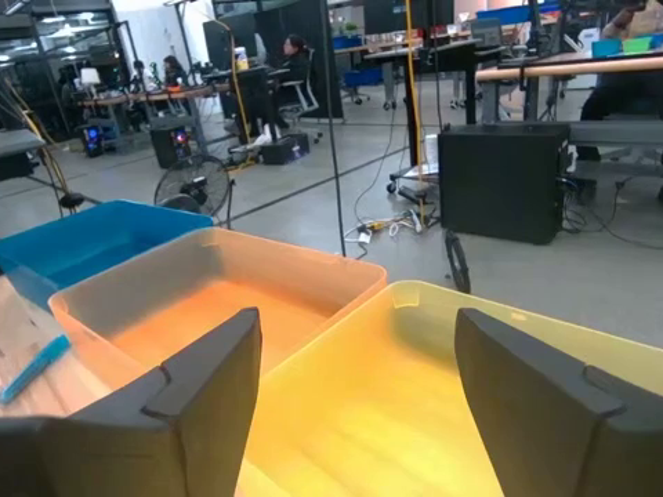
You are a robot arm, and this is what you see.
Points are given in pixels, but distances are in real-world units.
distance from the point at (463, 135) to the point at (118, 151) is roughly 5.19 m
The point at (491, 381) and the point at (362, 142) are 5.13 m apart.
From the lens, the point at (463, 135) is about 2.34 m away.
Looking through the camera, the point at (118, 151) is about 6.01 m away.
